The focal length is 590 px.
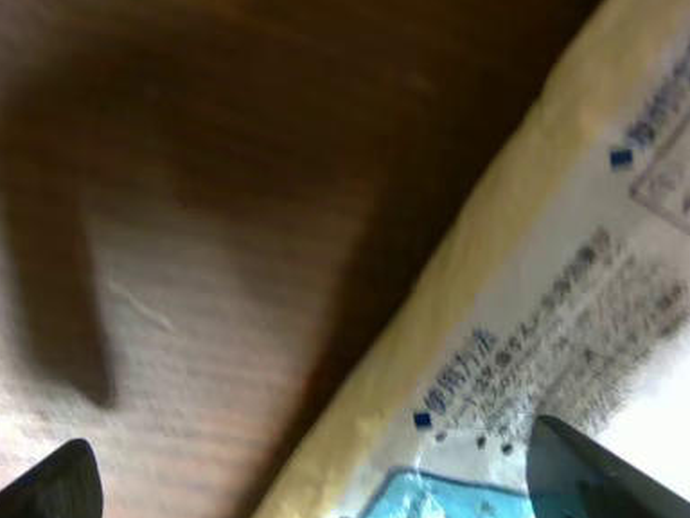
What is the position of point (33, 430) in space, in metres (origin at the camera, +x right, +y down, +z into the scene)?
(-0.057, 0.031, 0.102)

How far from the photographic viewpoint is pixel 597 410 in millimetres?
102

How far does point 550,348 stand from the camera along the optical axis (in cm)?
9.5

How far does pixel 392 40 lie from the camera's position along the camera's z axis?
97 millimetres

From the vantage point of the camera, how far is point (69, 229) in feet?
0.299

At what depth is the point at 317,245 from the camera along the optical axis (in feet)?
0.347

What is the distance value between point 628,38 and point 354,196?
0.047 m

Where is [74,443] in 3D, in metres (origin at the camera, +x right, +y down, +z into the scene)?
(-0.043, 0.029, 0.088)

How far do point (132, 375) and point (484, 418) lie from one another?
62mm

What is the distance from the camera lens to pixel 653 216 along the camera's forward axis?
91mm

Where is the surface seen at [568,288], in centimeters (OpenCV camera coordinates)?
(3.4, 0.5, 9.3)

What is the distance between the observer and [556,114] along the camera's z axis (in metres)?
0.090

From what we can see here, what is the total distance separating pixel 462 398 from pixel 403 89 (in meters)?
0.052

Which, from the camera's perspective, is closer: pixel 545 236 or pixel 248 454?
pixel 545 236

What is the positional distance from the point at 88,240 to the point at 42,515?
0.042 meters

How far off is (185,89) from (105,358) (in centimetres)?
4.9

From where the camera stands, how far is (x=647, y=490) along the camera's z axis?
0.072 meters

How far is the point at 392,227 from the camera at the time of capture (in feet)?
0.359
